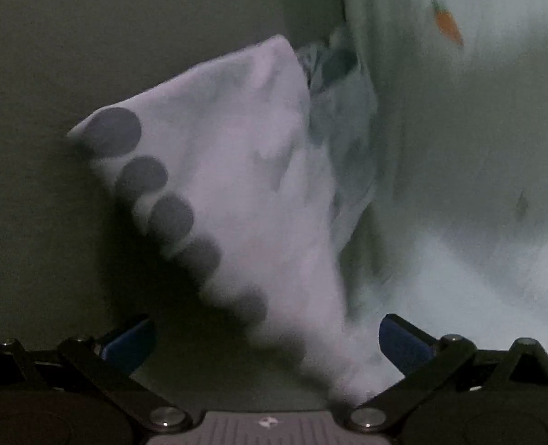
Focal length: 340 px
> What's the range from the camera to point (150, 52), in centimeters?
13.2
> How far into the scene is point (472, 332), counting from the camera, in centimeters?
55.3
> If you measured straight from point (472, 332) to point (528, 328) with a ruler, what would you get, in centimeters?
12.1
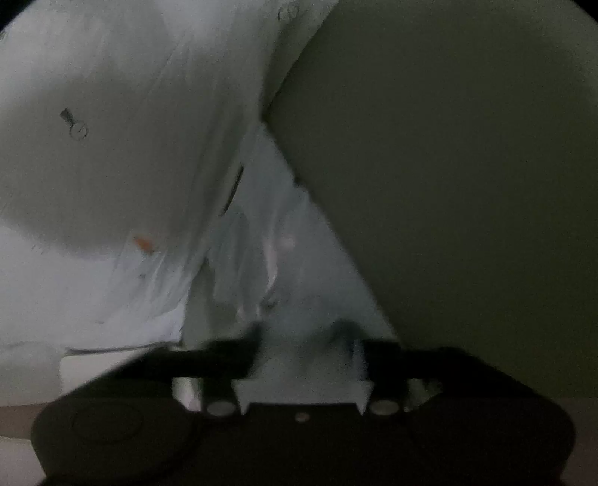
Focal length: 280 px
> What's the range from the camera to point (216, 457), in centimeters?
4.0
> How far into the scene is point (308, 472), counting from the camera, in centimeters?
3.7
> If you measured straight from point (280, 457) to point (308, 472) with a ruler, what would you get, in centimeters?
0.6
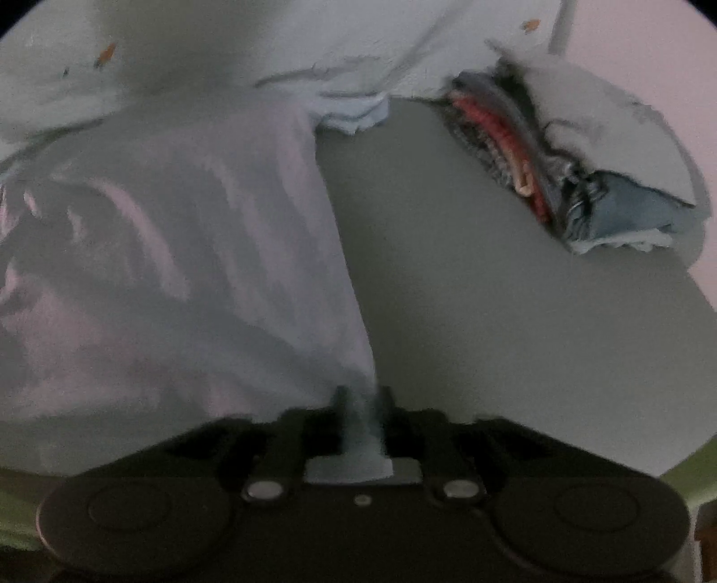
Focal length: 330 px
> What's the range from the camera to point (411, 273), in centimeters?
26.1
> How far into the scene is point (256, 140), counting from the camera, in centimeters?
35.3
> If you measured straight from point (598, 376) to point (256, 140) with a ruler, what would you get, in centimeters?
43.0
